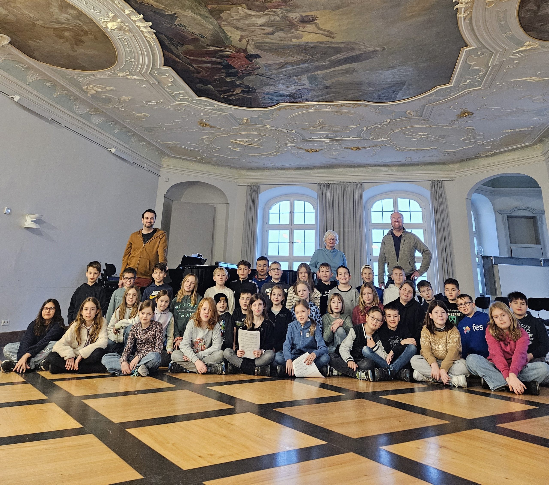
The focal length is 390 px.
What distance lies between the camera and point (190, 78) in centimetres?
640

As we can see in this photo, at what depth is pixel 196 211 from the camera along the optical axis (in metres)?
10.4

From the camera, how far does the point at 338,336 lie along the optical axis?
14.2ft

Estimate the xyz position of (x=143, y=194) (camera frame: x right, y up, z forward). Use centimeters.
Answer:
(-317, 116, 938)

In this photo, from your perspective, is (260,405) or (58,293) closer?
(260,405)

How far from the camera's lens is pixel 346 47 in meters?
5.57

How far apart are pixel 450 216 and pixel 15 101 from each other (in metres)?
9.35

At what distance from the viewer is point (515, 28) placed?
195 inches

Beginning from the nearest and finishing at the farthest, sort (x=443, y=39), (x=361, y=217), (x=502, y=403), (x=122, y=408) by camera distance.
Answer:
(x=122, y=408), (x=502, y=403), (x=443, y=39), (x=361, y=217)

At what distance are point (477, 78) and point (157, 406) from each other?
6501 millimetres

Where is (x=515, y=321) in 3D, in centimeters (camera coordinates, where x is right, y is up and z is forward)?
(219, -72, 352)

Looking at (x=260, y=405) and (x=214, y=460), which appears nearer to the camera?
(x=214, y=460)

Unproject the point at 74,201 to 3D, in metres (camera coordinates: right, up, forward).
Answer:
(-3.82, 0.79, 7.41)

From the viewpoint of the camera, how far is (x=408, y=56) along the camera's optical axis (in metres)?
5.70

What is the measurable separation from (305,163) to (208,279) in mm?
5291

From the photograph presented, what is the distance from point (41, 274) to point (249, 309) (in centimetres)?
452

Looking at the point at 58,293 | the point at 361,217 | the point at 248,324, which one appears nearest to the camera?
the point at 248,324

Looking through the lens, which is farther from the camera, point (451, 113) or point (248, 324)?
point (451, 113)

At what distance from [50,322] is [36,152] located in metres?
3.88

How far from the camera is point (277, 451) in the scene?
1.66 metres

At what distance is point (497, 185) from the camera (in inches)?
450

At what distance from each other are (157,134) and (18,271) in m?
3.99

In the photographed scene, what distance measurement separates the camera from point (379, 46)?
5535 mm
